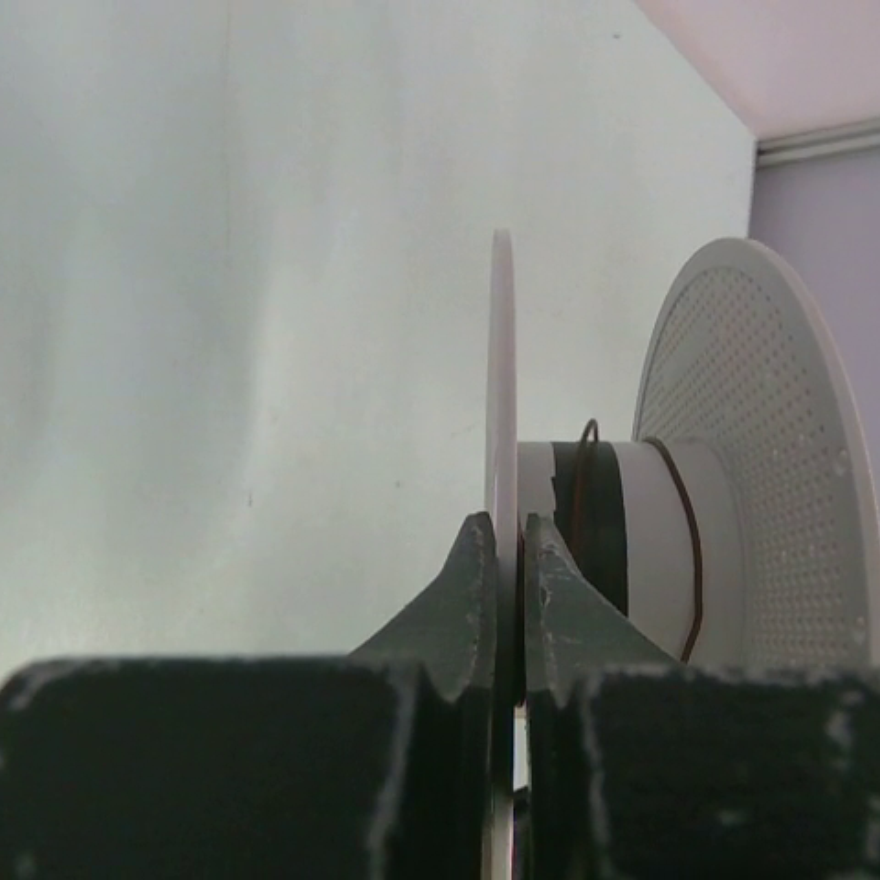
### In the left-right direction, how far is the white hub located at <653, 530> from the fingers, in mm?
36 millimetres right

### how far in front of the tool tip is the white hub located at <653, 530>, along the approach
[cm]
around 1.6 centimetres

